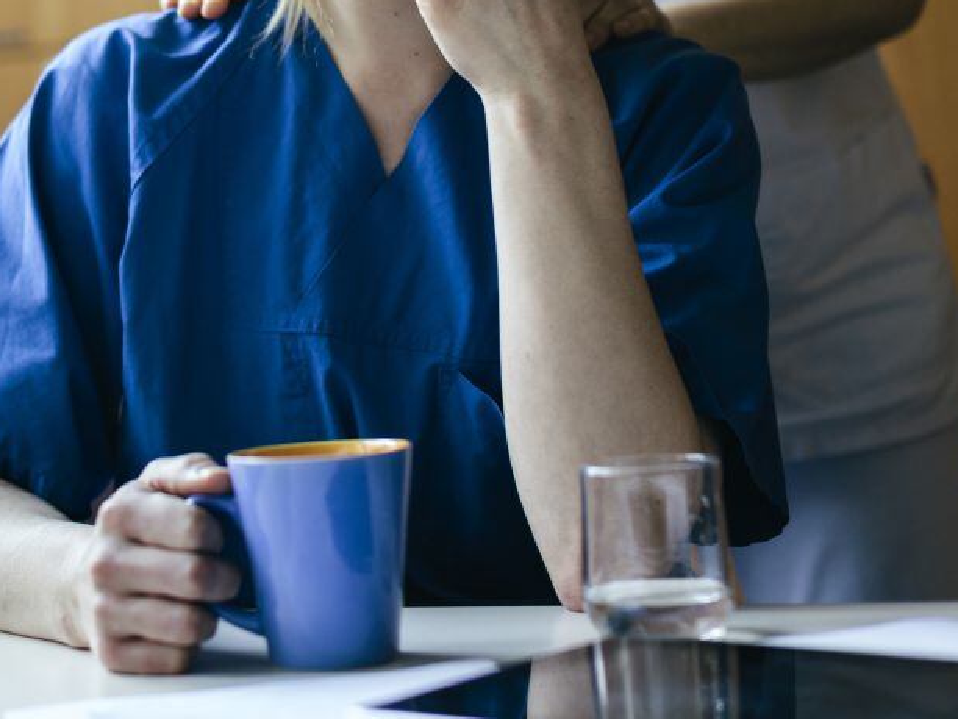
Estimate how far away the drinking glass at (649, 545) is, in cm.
74.9
